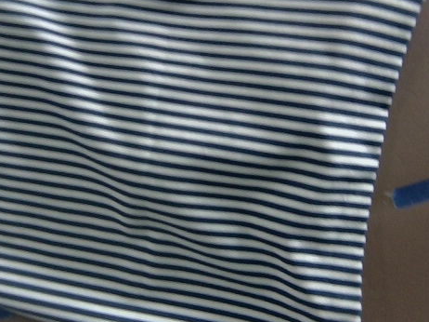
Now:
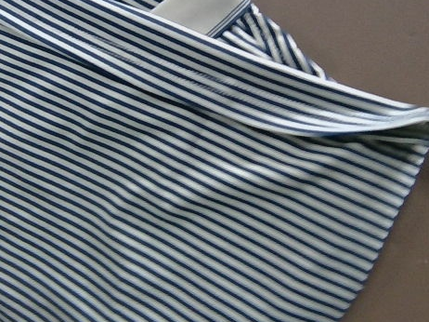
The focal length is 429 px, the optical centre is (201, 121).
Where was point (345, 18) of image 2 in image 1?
out of view
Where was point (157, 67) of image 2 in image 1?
out of view
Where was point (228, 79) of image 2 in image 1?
out of view
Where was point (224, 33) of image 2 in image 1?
out of view
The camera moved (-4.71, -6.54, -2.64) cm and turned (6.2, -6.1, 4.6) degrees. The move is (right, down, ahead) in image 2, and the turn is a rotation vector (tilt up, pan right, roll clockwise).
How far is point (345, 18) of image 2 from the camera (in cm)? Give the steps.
In image 1: out of view, so can't triangulate
Estimated depth: about 25.7 cm
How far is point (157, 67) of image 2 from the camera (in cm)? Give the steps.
In image 1: out of view, so can't triangulate
Estimated depth: about 26.8 cm
